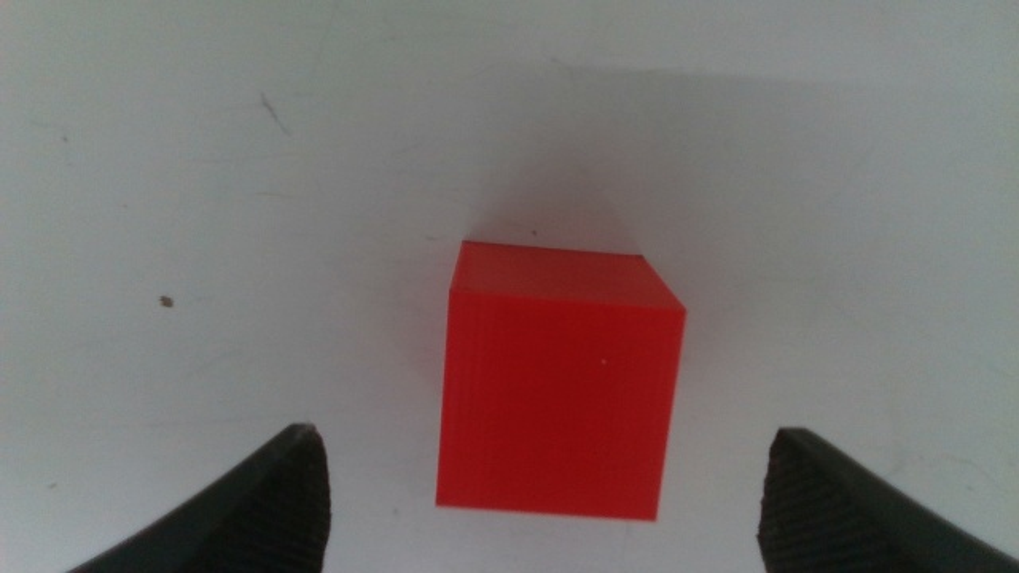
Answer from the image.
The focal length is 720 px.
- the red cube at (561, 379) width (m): 0.048
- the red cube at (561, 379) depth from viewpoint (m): 0.147
